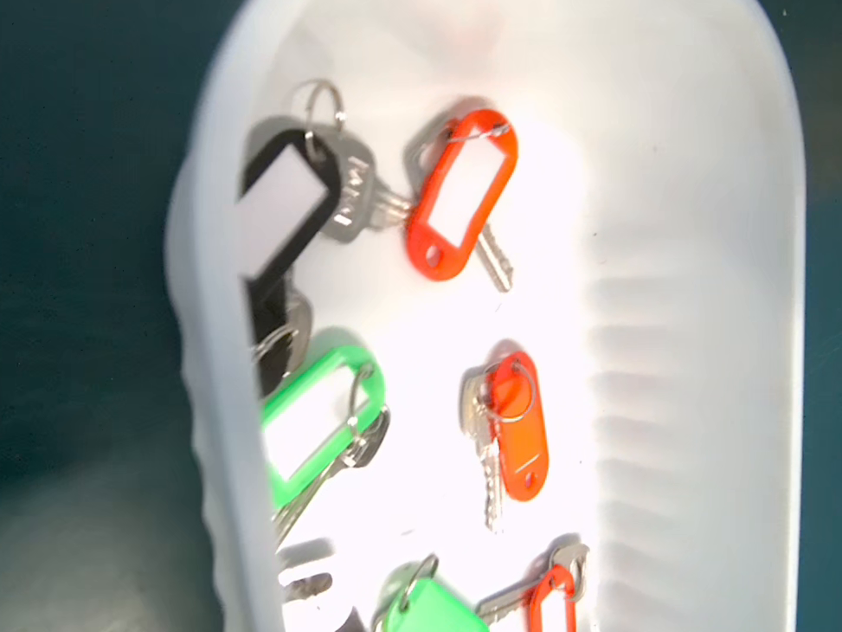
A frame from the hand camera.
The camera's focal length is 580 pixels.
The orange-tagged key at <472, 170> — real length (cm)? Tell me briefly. Roughly 4.8 centimeters.
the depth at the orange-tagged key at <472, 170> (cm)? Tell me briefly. Estimated at 16.2 centimeters.
